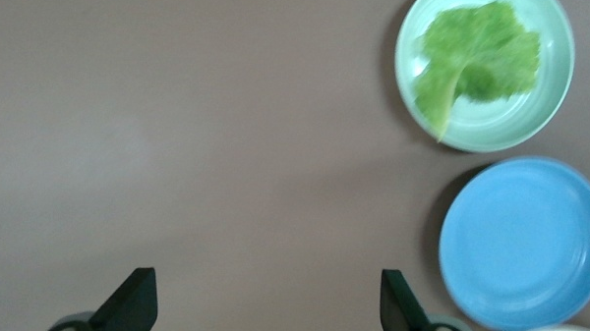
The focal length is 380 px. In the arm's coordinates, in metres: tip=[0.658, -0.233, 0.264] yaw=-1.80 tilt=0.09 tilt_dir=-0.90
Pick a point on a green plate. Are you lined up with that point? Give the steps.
Green plate: pixel (500, 125)
Going straight down, the gripper lands at: (270, 197)
Error right in the image: about 0.263 m
Error up in the image: about 0.078 m
Image right, in the arm's axes = (cos(yaw), sin(yaw)) = (cos(-1.80), sin(-1.80)) = (-0.227, -0.974)
Image up, in the arm's axes = (-sin(yaw), cos(yaw)) = (0.974, -0.227)
Move = error right * image right + error up * image up = 0.263 * (-0.227, -0.974) + 0.078 * (0.974, -0.227) = (0.016, -0.274) m
New position = tip + move = (0.658, -0.233) + (0.016, -0.274) = (0.674, -0.507) m
Length of the move = sqrt(0.016^2 + (-0.274)^2) = 0.274 m
Lined up (within 0.02 m)? 0.274 >= 0.02, so no
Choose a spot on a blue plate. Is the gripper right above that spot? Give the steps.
Blue plate: pixel (521, 238)
Going straight down, the gripper lands at: (270, 197)
Error right in the image: about 0.291 m
Error up in the image: about -0.053 m
Image right, in the arm's axes = (cos(yaw), sin(yaw)) = (cos(-1.80), sin(-1.80)) = (-0.227, -0.974)
Image up, in the arm's axes = (-sin(yaw), cos(yaw)) = (0.974, -0.227)
Move = error right * image right + error up * image up = 0.291 * (-0.227, -0.974) + (-0.053) * (0.974, -0.227) = (-0.118, -0.271) m
New position = tip + move = (0.658, -0.233) + (-0.118, -0.271) = (0.540, -0.504) m
Length of the move = sqrt((-0.118)^2 + (-0.271)^2) = 0.296 m
Lined up (within 0.02 m)? 0.296 >= 0.02, so no
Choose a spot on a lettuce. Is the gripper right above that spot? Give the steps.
Lettuce: pixel (482, 54)
Going straight down, the gripper lands at: (270, 197)
Error right in the image: about 0.233 m
Error up in the image: about 0.155 m
Image right, in the arm's axes = (cos(yaw), sin(yaw)) = (cos(-1.80), sin(-1.80)) = (-0.227, -0.974)
Image up, in the arm's axes = (-sin(yaw), cos(yaw)) = (0.974, -0.227)
Move = error right * image right + error up * image up = 0.233 * (-0.227, -0.974) + 0.155 * (0.974, -0.227) = (0.098, -0.262) m
New position = tip + move = (0.658, -0.233) + (0.098, -0.262) = (0.756, -0.495) m
Length of the move = sqrt(0.098^2 + (-0.262)^2) = 0.280 m
Lined up (within 0.02 m)? 0.280 >= 0.02, so no
